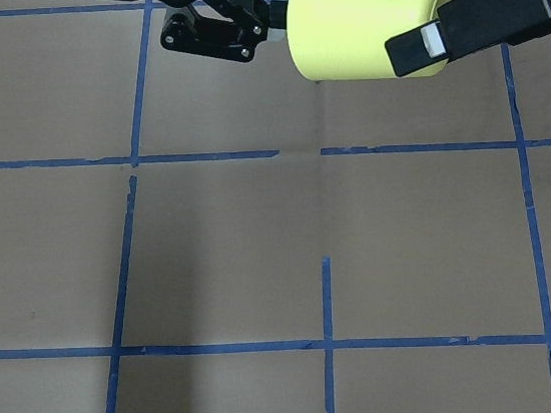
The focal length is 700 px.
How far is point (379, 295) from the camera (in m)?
0.803
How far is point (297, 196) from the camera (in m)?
0.862
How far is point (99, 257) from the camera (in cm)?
84.1
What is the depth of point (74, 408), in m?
0.773
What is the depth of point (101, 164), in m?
0.897
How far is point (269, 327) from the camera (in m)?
0.798
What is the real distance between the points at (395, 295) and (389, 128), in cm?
21.5
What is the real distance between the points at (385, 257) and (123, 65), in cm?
43.8
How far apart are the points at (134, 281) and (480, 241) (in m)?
0.412
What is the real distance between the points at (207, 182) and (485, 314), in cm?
36.6
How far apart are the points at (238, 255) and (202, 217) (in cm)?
6.9
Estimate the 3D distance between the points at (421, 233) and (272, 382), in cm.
24.3
